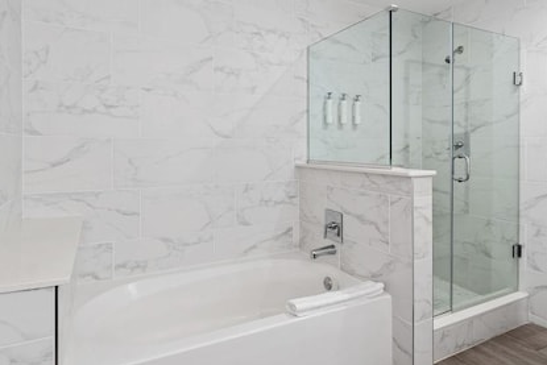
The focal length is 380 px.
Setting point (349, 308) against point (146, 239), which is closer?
point (349, 308)

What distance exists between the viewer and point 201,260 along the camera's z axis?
8.16ft

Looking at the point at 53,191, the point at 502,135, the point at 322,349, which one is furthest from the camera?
the point at 502,135

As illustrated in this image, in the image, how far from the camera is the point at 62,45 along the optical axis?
206 cm

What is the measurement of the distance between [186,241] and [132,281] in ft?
1.22

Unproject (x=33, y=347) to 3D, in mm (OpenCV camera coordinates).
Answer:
(-676, 462, 1154)

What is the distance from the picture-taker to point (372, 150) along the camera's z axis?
2.13 metres

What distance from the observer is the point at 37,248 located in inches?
60.2

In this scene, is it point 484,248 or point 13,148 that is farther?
point 484,248

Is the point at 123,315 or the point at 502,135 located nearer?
the point at 123,315

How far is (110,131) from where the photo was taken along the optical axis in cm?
220

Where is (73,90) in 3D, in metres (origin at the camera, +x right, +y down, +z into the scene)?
(-1.09, -0.51, 2.10)

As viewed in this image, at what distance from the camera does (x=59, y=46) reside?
2052mm

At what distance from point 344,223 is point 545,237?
1.39 meters

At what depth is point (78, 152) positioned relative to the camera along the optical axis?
2.14m

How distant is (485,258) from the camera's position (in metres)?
2.59

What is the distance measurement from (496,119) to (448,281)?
1.16 m

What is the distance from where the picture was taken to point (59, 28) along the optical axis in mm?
2044

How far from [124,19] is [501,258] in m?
2.91

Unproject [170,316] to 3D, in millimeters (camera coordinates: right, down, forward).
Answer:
(-580, 760, 2263)

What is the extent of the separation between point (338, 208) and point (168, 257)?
109cm

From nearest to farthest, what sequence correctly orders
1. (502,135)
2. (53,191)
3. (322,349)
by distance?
(322,349)
(53,191)
(502,135)

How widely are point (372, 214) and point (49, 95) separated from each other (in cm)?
185
